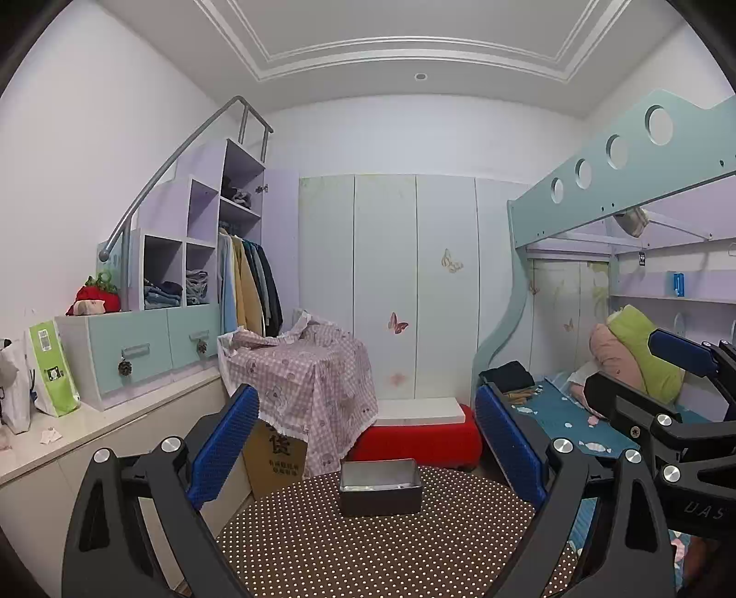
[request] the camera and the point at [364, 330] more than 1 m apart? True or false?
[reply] true
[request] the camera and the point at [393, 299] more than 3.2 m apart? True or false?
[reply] false
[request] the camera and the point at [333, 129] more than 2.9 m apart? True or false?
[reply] false
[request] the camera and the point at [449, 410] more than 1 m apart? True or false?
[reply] true
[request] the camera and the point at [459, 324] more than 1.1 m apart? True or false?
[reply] true
